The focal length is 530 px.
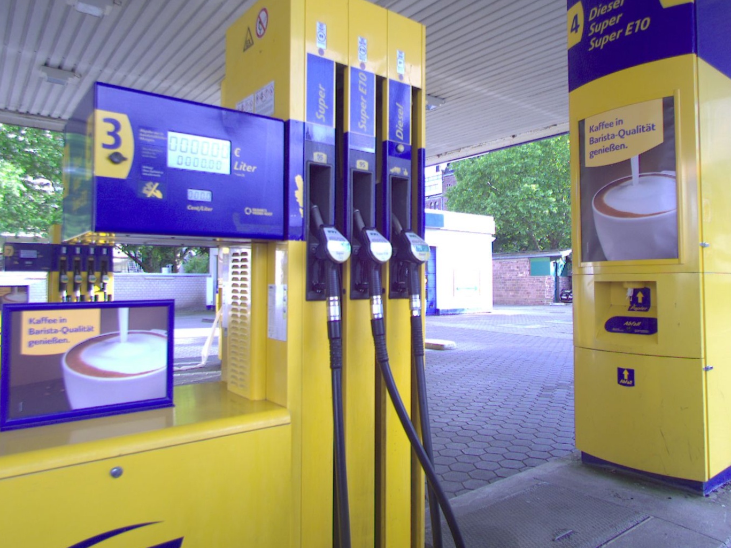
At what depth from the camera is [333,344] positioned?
12.1 meters

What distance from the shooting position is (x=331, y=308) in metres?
20.2

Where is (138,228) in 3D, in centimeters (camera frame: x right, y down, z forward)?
(-55, -11, 131)

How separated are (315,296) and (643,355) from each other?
503 inches

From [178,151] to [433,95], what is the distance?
0.83 meters

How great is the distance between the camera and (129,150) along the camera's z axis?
4.59 feet

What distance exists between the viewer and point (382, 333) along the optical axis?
34.7 feet

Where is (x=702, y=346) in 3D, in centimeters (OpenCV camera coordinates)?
(823, 169, 1265)

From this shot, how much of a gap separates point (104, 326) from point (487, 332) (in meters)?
10.6

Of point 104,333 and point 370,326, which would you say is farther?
point 370,326

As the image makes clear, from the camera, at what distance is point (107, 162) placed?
1345 millimetres

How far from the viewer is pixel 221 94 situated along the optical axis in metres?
1.36

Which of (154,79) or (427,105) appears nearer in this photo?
(154,79)

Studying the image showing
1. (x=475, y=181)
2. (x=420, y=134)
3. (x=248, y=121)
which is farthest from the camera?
(x=475, y=181)

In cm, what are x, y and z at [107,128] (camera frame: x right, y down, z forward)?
(-64, -35, 134)

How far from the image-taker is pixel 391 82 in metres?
1.61

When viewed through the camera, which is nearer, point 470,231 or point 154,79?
point 154,79

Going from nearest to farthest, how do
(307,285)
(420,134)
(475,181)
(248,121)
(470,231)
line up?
1. (248,121)
2. (420,134)
3. (307,285)
4. (470,231)
5. (475,181)

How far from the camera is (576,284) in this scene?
378cm

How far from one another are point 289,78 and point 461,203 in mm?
39369

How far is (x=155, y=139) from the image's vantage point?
122 cm

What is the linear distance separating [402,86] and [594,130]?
2.48m

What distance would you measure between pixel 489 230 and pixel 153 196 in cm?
2496
